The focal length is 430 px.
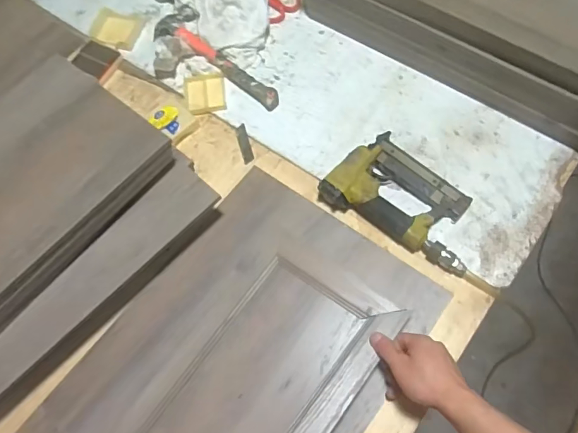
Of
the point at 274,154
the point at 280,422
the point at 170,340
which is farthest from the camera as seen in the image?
the point at 274,154

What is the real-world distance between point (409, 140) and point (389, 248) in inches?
7.35

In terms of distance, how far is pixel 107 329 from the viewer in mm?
634

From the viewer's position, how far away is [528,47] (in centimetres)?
65.9

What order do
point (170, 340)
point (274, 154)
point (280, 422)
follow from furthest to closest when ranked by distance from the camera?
1. point (274, 154)
2. point (170, 340)
3. point (280, 422)

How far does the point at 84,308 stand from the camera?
60.4 cm

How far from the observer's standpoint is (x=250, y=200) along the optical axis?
2.282 feet

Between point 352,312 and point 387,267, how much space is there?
0.090 m

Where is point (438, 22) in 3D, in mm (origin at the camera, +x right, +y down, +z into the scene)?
(257, -323, 746)

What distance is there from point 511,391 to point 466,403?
102.6cm

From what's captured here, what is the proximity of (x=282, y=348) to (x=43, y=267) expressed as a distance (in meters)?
0.310

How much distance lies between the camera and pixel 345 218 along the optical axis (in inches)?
26.21

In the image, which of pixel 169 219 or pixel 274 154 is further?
pixel 274 154

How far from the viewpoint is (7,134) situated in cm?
66.8

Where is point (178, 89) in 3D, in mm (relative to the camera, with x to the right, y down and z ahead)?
(-181, -211, 819)

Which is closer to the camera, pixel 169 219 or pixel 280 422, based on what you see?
pixel 280 422

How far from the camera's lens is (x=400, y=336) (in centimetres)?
53.1

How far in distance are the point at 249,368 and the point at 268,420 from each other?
0.071 meters

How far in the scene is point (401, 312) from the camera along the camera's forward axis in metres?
0.551

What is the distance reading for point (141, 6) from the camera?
923mm

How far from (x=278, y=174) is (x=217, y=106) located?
0.571ft

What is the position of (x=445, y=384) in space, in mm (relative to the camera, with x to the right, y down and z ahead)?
(171, 184, 438)

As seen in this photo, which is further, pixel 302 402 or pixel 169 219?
pixel 169 219
